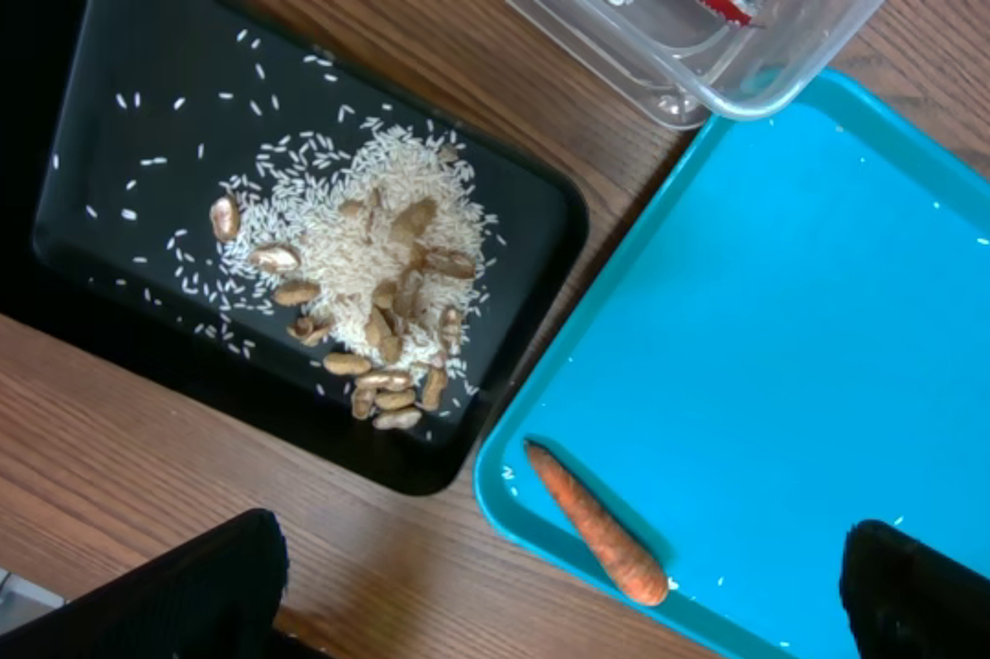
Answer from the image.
[request] The teal serving tray near <847, 355> would end up on which side, right or left, if the picture were turned through 180°?
[reply] left
[request] Suppose the planner mirrors the frame horizontally. Which side, right or left, holds the teal serving tray near <847, 355>?
[reply] left
